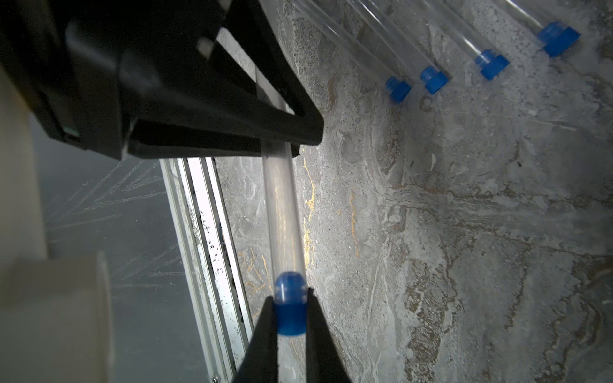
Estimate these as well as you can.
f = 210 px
I'd like to know the vertical offset, gripper frame, from my fingers' line to the bare tube at (480, 49). Answer: up 4.1 inches
Where is the blue stopper at (397, 85) relative to my fingertips, in my own frame? Answer: right 3.5 inches / up 3.1 inches / forward 6.0 inches
How far is the bare tube at (480, 49) beyond where the jaws currently end, along the gripper axis? Answer: about 6.1 inches
how much left or right till im lined up with the bare tube at (480, 49) Answer: right 6.2 inches
What tool-frame translation puts the tip on the test tube at (399, 40)? Answer: right 3.8 inches / up 4.5 inches / forward 7.1 inches
